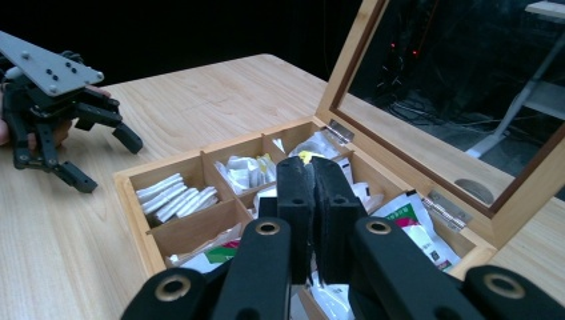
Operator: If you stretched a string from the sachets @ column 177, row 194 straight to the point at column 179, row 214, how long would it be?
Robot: Roughly 18 mm
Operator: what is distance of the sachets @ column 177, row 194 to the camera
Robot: Roughly 252 mm
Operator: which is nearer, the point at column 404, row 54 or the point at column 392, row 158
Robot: The point at column 392, row 158
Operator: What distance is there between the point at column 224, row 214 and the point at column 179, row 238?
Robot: Roughly 39 mm
